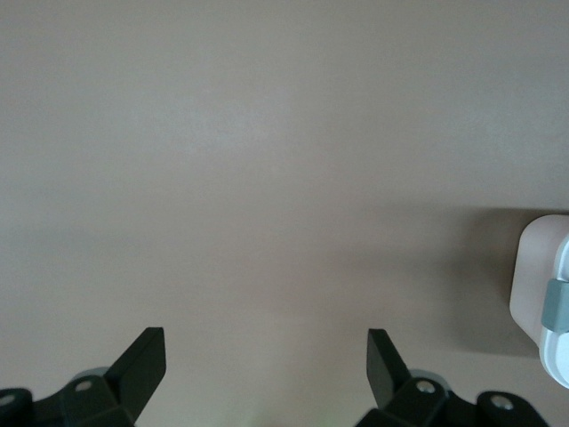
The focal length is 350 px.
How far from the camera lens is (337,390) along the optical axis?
2.114 ft

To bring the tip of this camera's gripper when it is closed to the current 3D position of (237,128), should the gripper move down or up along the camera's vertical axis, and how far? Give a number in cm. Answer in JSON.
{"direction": "up", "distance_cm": 21.2}

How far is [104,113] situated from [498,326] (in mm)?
779

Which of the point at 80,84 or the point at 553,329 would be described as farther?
the point at 80,84

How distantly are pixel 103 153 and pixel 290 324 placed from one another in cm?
45.6

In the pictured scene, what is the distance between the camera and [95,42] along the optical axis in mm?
579

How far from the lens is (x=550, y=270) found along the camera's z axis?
44.2cm

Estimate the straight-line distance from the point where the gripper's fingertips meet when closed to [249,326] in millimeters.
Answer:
500

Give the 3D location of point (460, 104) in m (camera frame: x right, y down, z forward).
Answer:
(0.272, -0.178, 0.539)

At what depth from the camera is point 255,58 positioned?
0.558 metres

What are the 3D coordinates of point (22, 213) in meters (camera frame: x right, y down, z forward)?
(-0.502, -0.006, 0.647)

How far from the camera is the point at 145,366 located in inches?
5.23

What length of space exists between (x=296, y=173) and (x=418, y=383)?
49.7cm

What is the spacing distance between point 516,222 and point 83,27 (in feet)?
2.601

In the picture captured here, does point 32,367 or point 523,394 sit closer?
point 523,394

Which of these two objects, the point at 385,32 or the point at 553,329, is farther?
the point at 385,32

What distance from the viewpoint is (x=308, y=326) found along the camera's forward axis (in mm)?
628

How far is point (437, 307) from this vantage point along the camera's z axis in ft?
1.961

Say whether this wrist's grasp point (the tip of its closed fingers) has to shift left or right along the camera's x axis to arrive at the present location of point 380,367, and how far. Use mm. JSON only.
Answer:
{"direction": "right", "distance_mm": 44}

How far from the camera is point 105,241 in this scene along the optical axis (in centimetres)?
64.0

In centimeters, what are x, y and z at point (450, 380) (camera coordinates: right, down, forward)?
(29.5, 29.5, 61.8)

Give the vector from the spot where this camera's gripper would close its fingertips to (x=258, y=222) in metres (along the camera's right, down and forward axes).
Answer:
(-0.040, -0.053, 0.440)

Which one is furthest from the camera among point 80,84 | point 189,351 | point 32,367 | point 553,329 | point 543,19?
point 32,367

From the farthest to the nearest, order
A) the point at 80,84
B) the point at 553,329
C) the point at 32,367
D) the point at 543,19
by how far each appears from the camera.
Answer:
1. the point at 32,367
2. the point at 80,84
3. the point at 543,19
4. the point at 553,329

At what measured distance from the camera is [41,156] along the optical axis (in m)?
0.624

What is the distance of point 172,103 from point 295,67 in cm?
21.6

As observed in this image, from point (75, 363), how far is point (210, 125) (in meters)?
0.553
